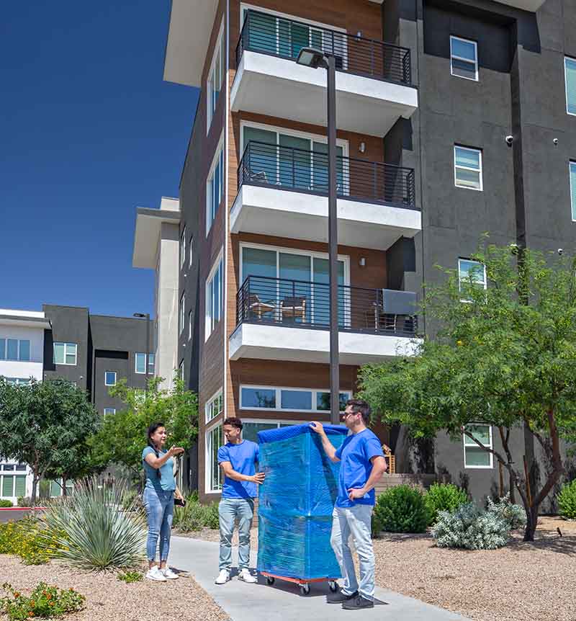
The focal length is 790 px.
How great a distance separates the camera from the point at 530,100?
24.6 meters

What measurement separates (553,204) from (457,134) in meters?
3.67

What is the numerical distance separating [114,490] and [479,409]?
695 centimetres

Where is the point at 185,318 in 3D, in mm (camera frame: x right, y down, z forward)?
(-4463, 329, 34344)

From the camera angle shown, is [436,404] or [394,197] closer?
[436,404]

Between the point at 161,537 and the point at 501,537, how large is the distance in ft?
20.5

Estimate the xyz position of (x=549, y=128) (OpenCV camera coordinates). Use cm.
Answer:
(816, -567, 2461)

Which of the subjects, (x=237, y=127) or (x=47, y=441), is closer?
(x=237, y=127)

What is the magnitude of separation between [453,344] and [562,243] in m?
9.83

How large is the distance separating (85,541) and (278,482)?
2.82 meters

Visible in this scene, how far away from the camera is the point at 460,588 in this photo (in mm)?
9469

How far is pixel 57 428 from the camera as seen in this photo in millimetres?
36438

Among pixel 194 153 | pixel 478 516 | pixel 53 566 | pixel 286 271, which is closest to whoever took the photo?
pixel 53 566

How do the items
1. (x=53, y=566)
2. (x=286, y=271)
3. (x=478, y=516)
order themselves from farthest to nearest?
(x=286, y=271)
(x=478, y=516)
(x=53, y=566)

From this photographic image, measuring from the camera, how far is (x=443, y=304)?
15.9 m

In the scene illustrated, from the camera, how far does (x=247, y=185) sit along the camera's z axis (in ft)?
68.9

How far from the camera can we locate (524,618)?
7840 mm

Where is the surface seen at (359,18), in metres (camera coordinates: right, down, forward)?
(2.24, -9.11, 24.64)

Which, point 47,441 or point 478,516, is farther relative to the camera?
point 47,441

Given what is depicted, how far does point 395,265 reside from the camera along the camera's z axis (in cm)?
2328

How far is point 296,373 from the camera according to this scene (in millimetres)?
22141

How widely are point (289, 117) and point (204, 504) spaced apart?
1186 centimetres

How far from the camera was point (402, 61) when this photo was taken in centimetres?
2359
